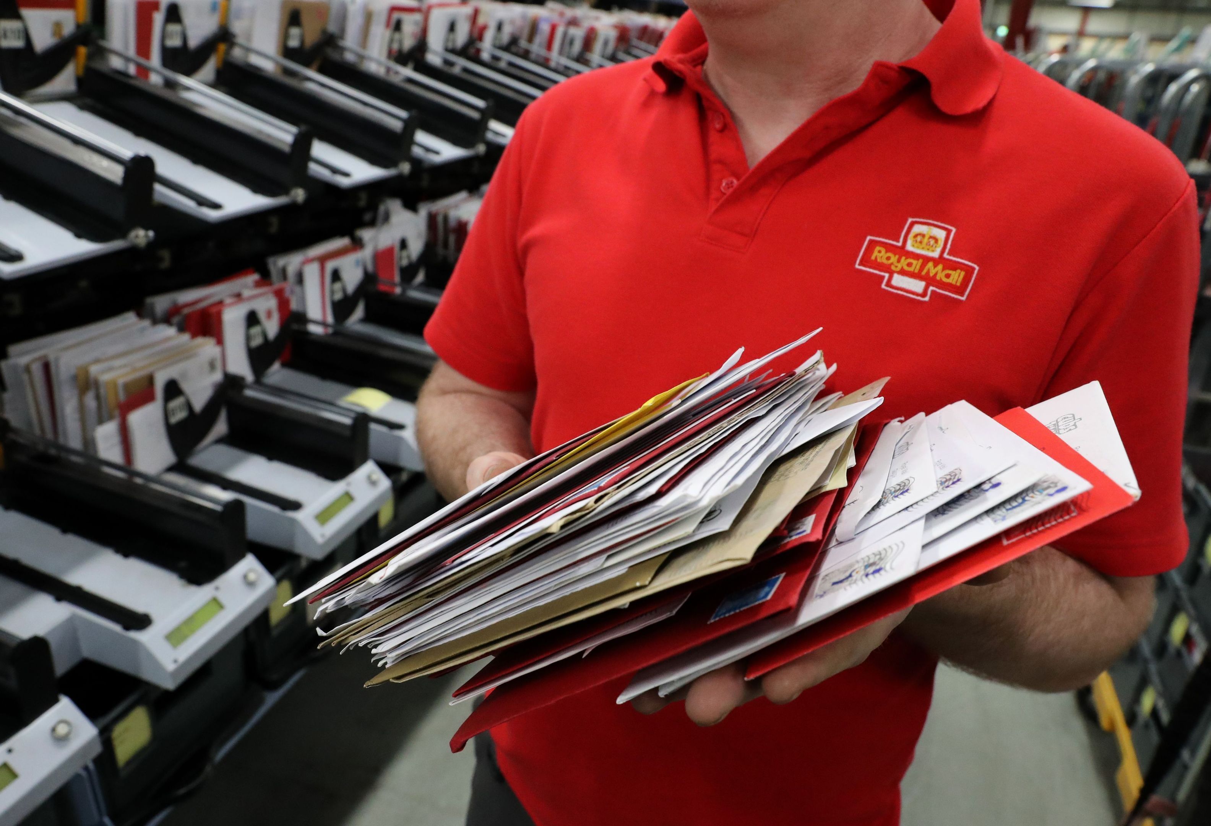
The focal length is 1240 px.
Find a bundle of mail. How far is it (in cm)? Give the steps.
Pixel: (721, 537)
Endpoints: (327, 634), (1120, 446)
Size in the image = sqrt((1120 - 327)**2 + (634 - 446)**2) = 815 px
True size ~ 36.0 cm
Depth = focal length * true size / size in the image = 1240 * 36.0 / 815 = 54.8 cm
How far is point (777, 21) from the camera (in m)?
0.731
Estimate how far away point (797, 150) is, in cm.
76.1
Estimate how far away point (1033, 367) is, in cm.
71.4
